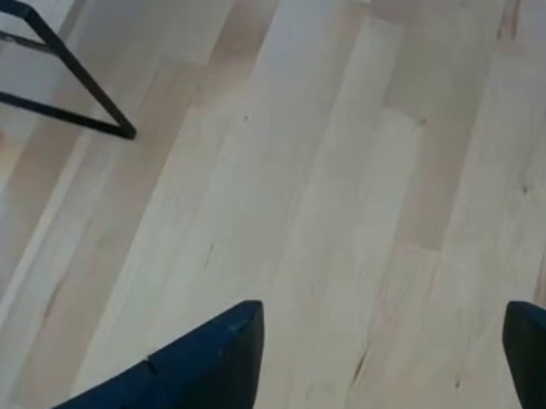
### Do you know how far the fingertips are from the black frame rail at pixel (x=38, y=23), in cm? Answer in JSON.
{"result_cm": 34.8}

